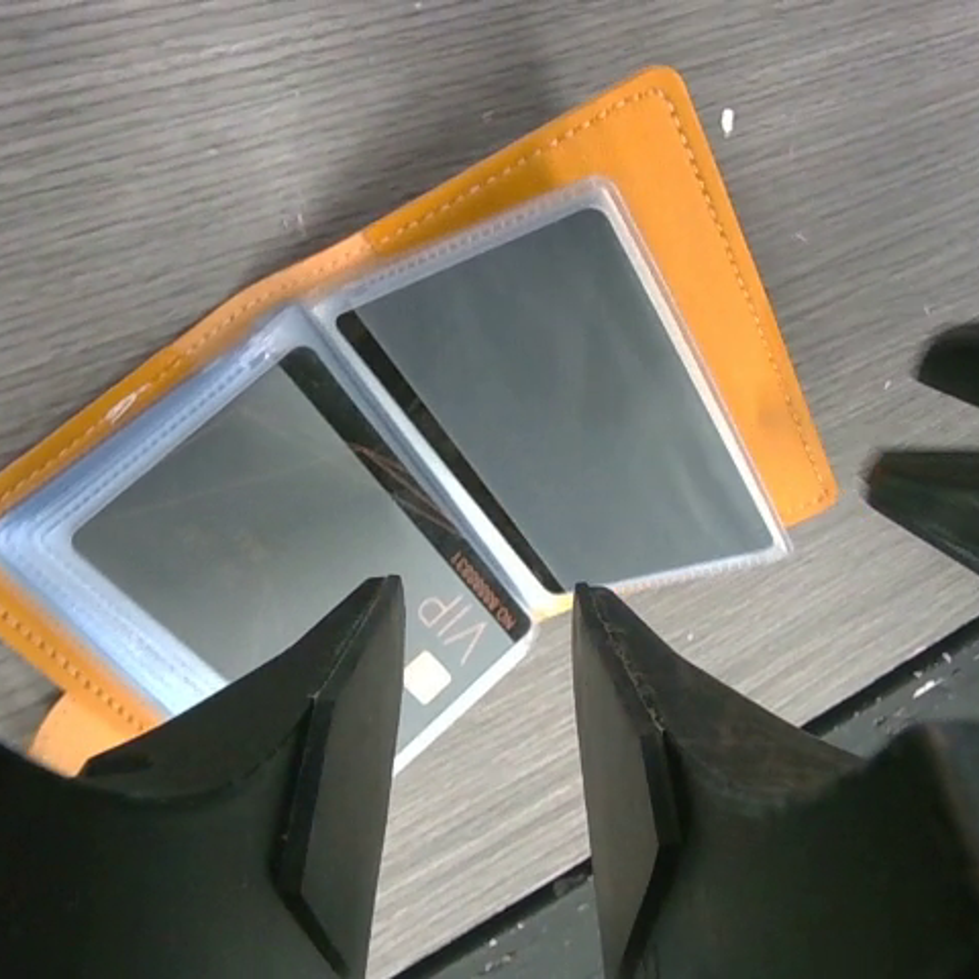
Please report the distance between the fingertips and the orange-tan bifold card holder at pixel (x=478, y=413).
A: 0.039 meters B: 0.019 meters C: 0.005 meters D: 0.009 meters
A: 0.039 meters
